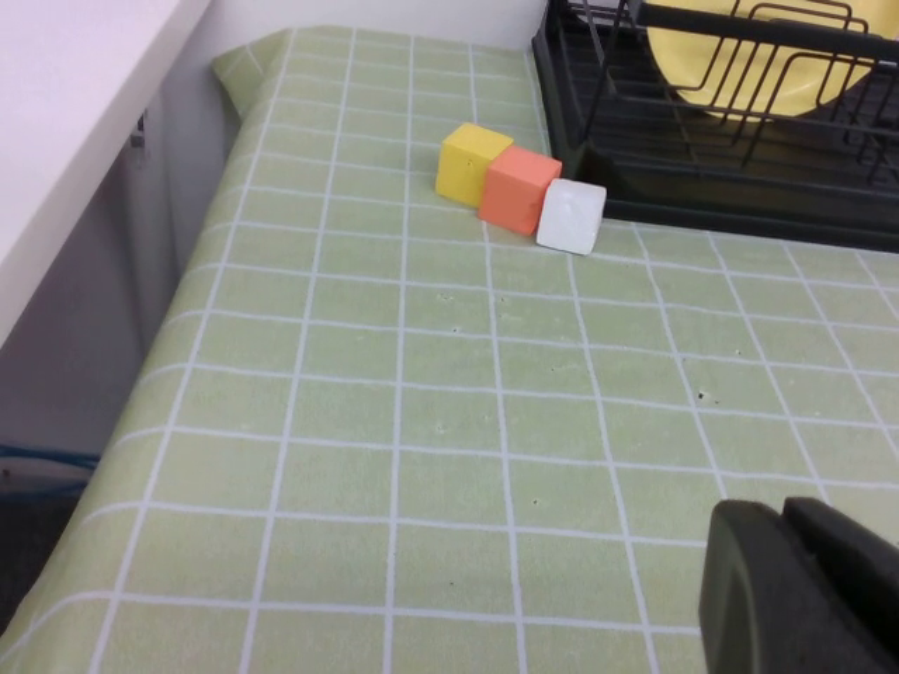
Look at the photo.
The width across the orange block works out to four centimetres.
The width across the white cube works out to three centimetres.
